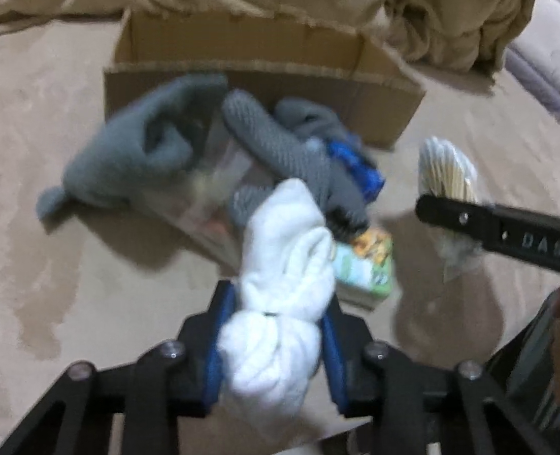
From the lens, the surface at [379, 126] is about 251 millimeters away.
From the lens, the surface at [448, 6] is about 381 millimeters away.
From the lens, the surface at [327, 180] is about 173 millimeters away.
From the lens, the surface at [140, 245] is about 170 millimeters away.
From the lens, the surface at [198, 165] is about 155 millimeters away.
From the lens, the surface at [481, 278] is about 234 millimeters away.
